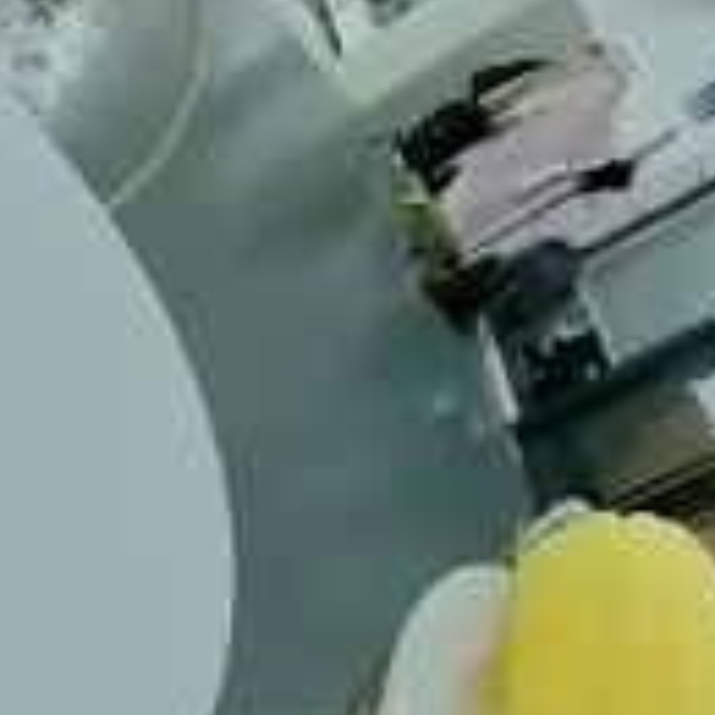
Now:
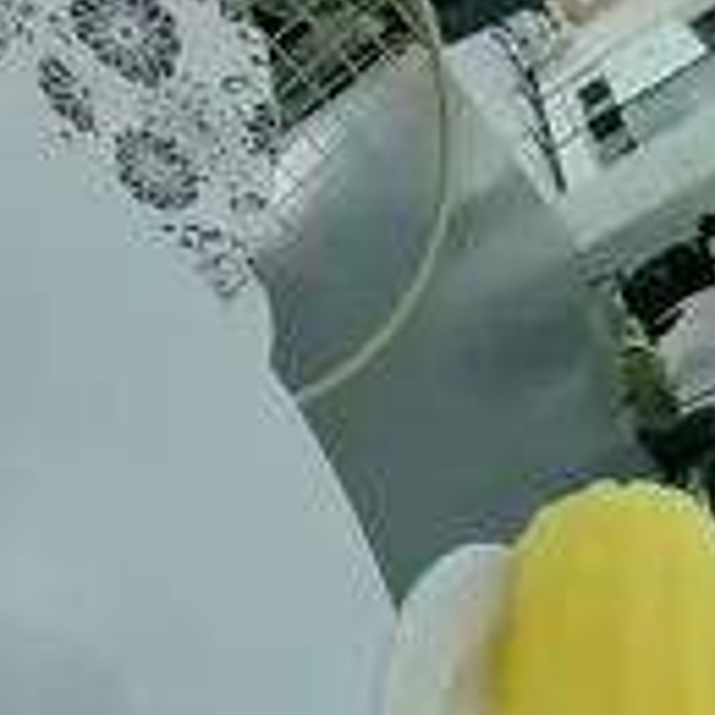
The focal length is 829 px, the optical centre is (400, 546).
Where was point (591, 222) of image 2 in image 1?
[367, 84]
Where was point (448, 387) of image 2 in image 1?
[231, 245]
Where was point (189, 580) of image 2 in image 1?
[26, 286]
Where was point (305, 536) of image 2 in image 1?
[101, 270]
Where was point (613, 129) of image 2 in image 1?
out of view
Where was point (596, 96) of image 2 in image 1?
out of view
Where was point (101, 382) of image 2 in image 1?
out of view
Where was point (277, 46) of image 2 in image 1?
out of view
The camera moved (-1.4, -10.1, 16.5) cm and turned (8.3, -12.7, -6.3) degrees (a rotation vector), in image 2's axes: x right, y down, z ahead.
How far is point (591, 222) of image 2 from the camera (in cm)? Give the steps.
In image 1: (367, 84)
Lens distortion: too large to triangulate
Estimated depth ≈ 461.8 cm
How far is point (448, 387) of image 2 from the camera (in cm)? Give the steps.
In image 1: (231, 245)
Lens distortion: too large to triangulate
Estimated depth ≈ 225.3 cm
